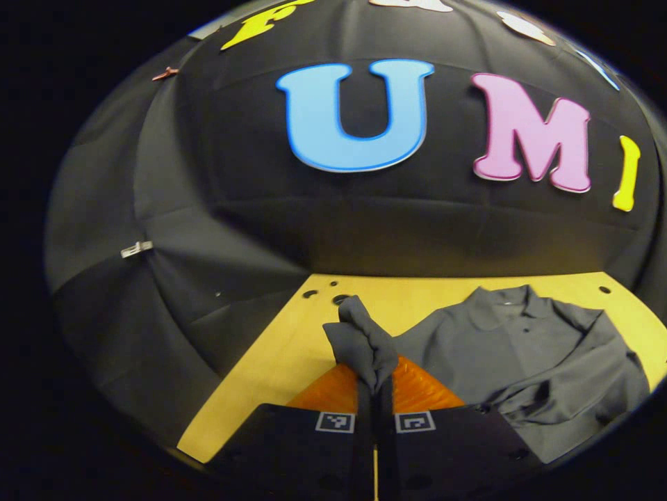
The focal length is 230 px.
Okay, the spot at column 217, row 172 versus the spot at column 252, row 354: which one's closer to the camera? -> spot at column 252, row 354
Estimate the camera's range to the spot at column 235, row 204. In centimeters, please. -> 53.9
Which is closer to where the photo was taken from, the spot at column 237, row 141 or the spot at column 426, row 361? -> spot at column 426, row 361
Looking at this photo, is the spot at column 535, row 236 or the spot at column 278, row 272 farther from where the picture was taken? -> spot at column 278, row 272
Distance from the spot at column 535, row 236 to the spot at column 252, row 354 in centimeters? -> 72.4
